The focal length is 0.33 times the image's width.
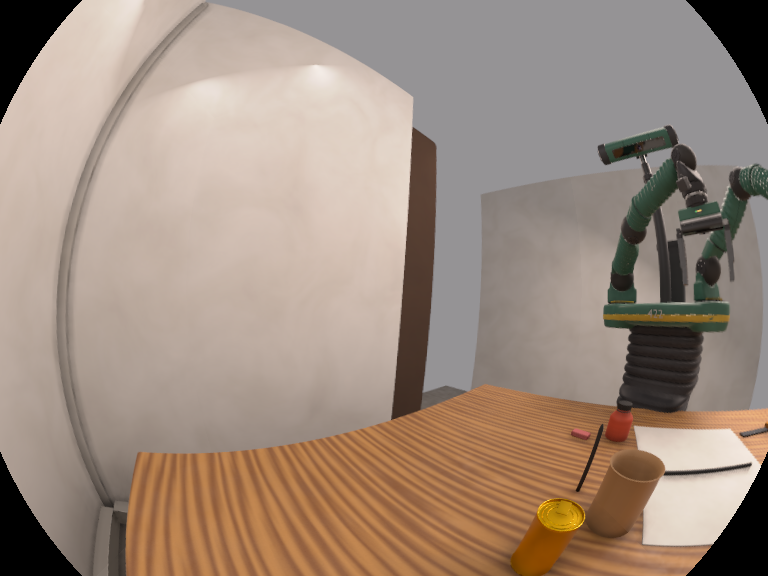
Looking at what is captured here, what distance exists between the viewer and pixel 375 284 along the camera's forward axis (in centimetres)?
128.9

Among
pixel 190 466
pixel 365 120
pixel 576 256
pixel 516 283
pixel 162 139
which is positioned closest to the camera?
pixel 190 466

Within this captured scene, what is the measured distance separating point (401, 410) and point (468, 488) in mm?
1437

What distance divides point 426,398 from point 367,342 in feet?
6.424

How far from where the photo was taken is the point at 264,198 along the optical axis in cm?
90.5

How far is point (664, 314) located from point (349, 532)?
94.5cm

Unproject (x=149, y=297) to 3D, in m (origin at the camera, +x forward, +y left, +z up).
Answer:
(0.613, 0.826, -0.033)

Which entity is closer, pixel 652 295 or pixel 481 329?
pixel 652 295

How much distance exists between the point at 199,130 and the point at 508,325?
3101 mm

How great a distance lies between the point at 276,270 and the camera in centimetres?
95.2

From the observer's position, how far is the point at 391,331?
4.468ft

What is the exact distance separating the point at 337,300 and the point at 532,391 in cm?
241.4

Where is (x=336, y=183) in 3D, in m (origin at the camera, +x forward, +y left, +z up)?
(1.129, 0.229, 0.505)

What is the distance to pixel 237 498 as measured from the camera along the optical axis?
0.218 m

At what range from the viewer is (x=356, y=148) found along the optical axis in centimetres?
120.1

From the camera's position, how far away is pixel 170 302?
2.195ft

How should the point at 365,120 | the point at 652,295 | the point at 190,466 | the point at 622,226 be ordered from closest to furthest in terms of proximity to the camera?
the point at 190,466
the point at 622,226
the point at 365,120
the point at 652,295

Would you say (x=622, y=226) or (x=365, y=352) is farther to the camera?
(x=365, y=352)

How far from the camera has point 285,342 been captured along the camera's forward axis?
0.973 metres

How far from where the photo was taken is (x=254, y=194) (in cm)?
87.5

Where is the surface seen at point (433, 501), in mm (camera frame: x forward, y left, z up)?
(273, -73, -317)

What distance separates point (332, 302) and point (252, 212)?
52.8cm

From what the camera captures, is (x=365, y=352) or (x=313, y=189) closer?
(x=313, y=189)
